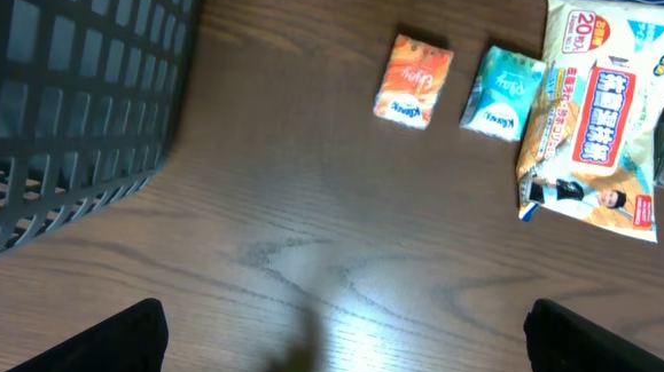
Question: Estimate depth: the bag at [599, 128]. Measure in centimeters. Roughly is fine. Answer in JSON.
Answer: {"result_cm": 32}

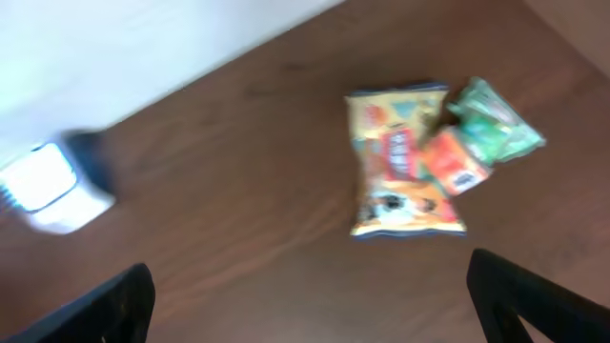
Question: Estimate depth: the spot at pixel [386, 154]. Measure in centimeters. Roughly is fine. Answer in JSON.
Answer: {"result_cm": 43}

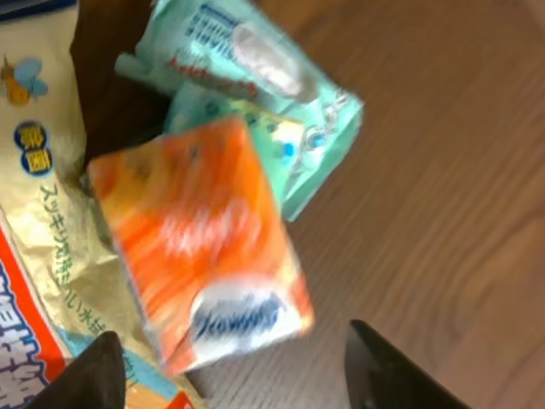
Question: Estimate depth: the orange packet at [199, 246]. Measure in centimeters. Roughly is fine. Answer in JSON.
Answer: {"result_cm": 13}

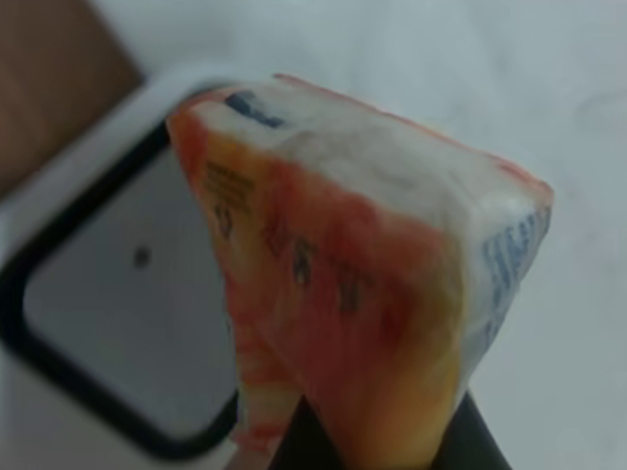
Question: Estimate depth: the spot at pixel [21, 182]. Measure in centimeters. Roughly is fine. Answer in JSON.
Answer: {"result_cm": 19}

